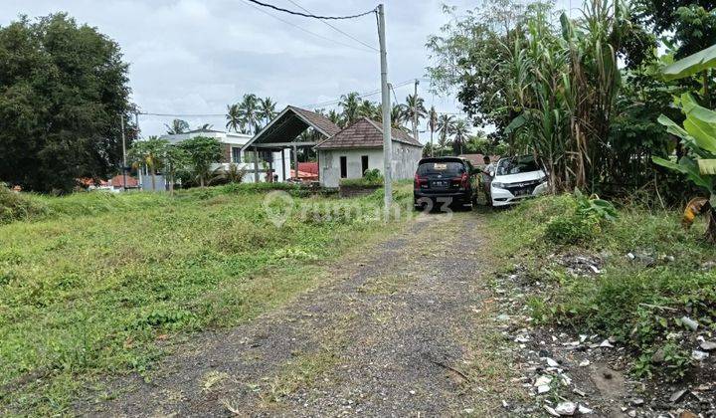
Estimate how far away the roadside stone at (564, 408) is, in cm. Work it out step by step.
Edge pixels: (554, 408), (577, 409)
True size ≈ 14.1 cm
Size in the image = √((577 - 554)² + (409 - 408)²) = 23 px
Focal length ≈ 470 px
Distance = focal length · true size / size in the image = 470 · 14.1 / 23 = 288.1 cm
